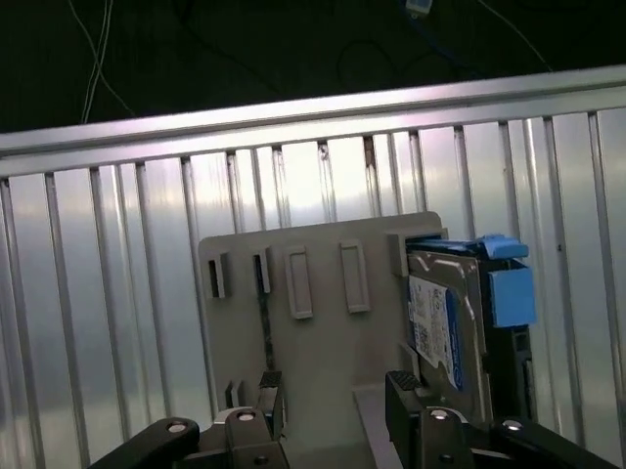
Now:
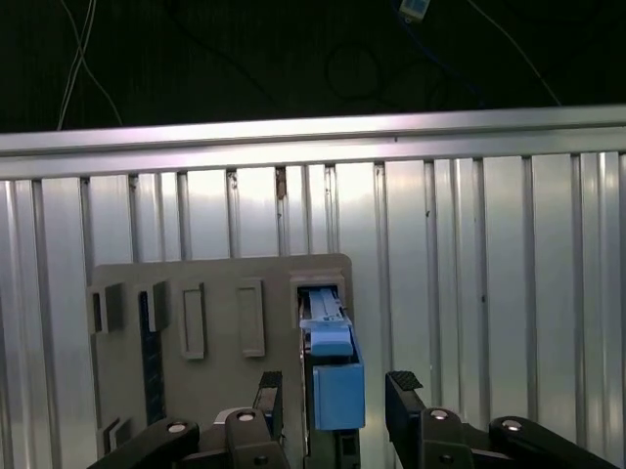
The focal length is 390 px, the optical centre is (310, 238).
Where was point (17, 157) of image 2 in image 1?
[120, 143]
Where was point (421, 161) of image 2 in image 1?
[496, 123]
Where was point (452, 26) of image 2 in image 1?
[457, 19]
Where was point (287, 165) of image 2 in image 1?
[373, 134]
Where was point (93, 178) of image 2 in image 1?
[193, 157]
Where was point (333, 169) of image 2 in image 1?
[414, 136]
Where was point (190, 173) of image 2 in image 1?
[284, 147]
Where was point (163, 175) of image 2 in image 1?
[259, 150]
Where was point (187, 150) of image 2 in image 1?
[279, 126]
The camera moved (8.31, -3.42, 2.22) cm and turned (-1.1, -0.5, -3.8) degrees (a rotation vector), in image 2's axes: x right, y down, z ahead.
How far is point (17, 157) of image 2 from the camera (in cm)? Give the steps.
Same point in image 1: (120, 143)
Lens distortion: small
With the camera's turn undone = (120, 143) rotated by (1.1, 0.5, 3.8) degrees = (130, 123)
Shift in x = 130 - 17 = 113 px
Pixels from centre = 130 - 310 = -180 px
Depth = (focal length · move right - pixels from centre · move ahead) / shift = (390 · 8.31 - (-180) · 2.22) / 113 = (3240.9 - (-399.6)) / 113 = 3640.5 / 113 = 32.2 cm
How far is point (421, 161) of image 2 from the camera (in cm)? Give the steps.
Same point in image 1: (496, 123)
Lens distortion: small
With the camera's turn undone = (496, 123) rotated by (1.1, 0.5, 3.8) degrees = (509, 127)
Shift in x = 509 - 421 = 88 px
Pixels from centre = 509 - 310 = 199 px
Depth = (focal length · move right - pixels from centre · move ahead) / shift = (390 · 8.31 - 199 · 2.22) / 88 = (3240.9 - 441.78) / 88 = 2799.12 / 88 = 31.8 cm
